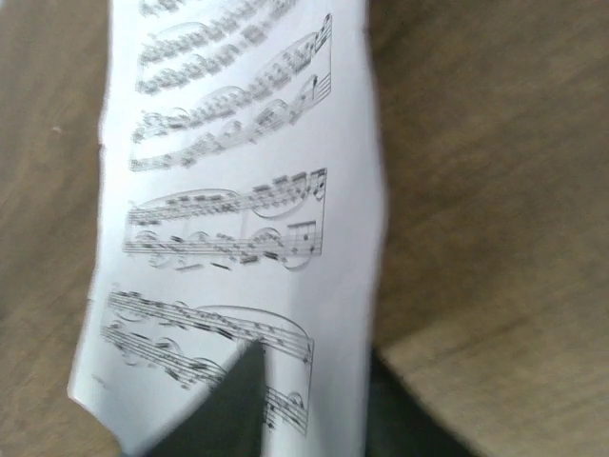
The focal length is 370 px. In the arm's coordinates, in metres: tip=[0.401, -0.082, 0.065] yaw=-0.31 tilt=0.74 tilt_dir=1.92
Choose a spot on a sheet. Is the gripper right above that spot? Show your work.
Sheet: at (242, 192)
Spot straight below the gripper: (370, 336)
Offset right in the image ≈ -0.057 m
Offset up in the image ≈ 0.059 m
Image right, in the arm's axes = (cos(yaw), sin(yaw)) = (cos(-0.31), sin(-0.31)) = (0.952, -0.305)
Image up, in the arm's axes = (-sin(yaw), cos(yaw)) = (0.305, 0.952)
Move = offset right · image right + offset up · image up = -0.057 · (0.952, -0.305) + 0.059 · (0.305, 0.952) = (-0.036, 0.074) m
New position = tip + move = (0.401, -0.082) + (-0.036, 0.074) = (0.365, -0.008) m
Distance to move = √((-0.036)² + 0.074²) = 0.082 m
Lined up (within 0.02 m)? 0.082 ≥ 0.02, so no
